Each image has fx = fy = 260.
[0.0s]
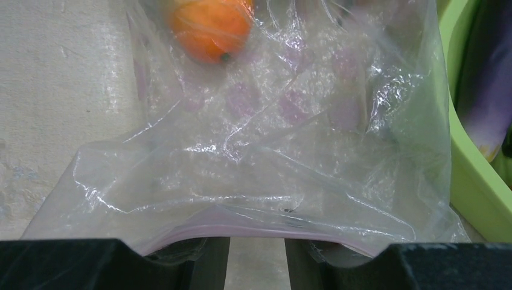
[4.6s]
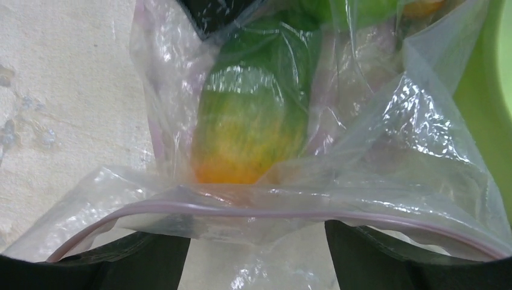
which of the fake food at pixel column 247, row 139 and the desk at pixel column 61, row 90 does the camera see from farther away The desk.
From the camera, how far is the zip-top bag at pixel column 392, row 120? Approx. 17.6 cm.
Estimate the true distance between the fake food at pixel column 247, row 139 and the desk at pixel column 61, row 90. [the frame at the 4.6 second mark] Approx. 12.8 cm.
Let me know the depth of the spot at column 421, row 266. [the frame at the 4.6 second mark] Approx. 6.2 cm.
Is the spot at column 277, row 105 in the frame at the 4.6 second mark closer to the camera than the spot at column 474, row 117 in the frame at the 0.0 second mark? Yes.
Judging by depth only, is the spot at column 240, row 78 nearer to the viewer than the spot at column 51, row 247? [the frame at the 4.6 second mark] Yes.
